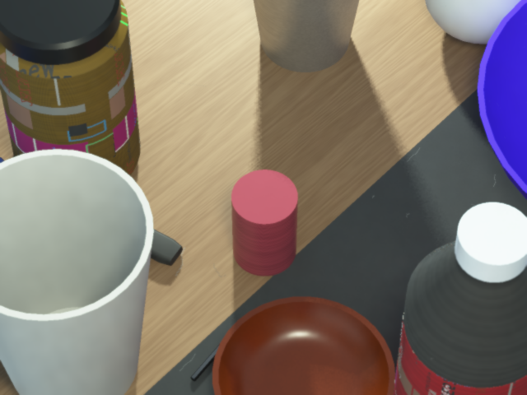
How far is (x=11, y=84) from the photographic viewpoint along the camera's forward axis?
2.730 ft

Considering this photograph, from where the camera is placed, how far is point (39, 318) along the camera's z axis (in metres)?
0.730

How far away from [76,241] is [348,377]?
14.8cm

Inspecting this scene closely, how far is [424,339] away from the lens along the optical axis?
0.716 metres

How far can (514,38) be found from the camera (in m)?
0.905

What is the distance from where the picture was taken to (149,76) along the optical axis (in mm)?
953

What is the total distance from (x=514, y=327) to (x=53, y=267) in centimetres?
24.6

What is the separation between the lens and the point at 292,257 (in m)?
0.878

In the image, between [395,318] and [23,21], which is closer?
[23,21]

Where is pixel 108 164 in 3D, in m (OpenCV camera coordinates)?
(-0.070, -0.015, 0.777)

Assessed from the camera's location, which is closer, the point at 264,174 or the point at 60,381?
the point at 60,381

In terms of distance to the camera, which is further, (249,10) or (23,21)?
(249,10)

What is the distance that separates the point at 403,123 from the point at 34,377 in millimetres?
262

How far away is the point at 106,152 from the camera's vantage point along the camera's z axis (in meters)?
0.873

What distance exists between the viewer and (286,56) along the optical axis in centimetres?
94.5

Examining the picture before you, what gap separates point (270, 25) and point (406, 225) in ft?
0.435

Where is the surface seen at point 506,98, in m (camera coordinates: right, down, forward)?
(0.128, -0.052, 0.901)

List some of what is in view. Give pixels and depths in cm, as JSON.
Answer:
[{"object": "cylinder", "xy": [264, 222], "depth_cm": 83.8}]
